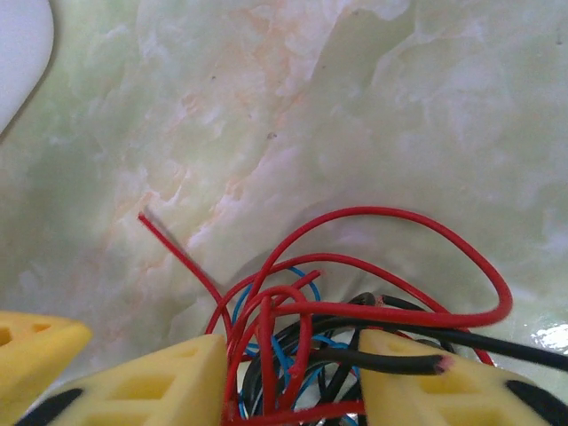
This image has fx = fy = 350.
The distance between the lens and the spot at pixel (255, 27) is 16 cm.
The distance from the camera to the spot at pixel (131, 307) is 19 cm.
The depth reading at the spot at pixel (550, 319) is 13 cm.
